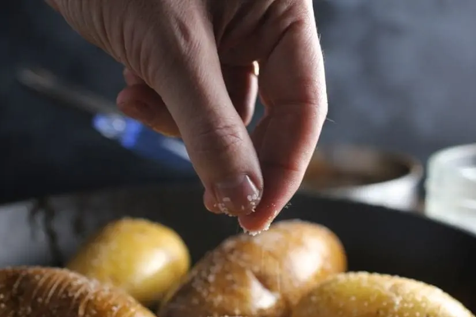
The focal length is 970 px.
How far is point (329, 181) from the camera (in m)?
0.593
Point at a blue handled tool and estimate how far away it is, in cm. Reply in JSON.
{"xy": [112, 121], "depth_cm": 58.9}
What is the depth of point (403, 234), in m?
0.437
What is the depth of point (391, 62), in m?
0.677
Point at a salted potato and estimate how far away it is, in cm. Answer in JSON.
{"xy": [255, 275], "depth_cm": 40.5}
